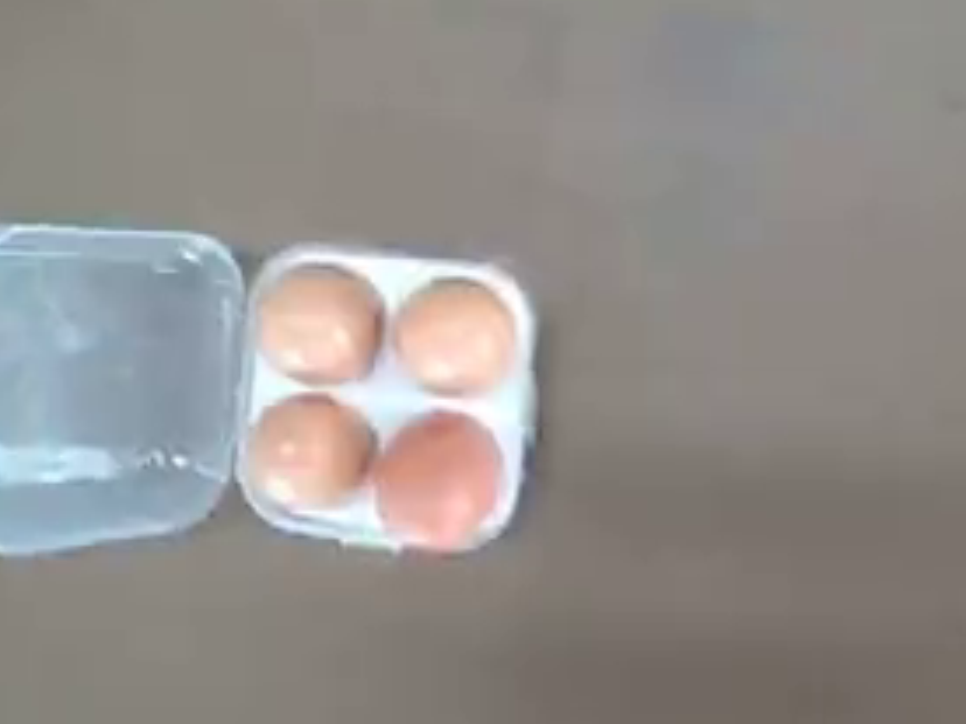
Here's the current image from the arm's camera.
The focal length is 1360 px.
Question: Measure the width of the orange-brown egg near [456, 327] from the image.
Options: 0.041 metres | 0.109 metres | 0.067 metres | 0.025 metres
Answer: 0.041 metres

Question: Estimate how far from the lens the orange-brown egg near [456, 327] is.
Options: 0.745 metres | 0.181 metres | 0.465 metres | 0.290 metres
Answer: 0.465 metres

